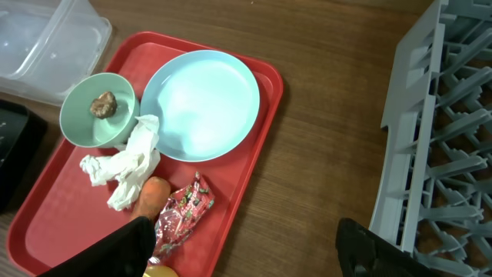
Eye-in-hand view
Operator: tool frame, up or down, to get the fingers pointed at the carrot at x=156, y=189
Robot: down
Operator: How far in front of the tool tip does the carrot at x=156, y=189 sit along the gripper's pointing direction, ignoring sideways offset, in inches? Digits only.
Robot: 7.7
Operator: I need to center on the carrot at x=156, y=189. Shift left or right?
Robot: left
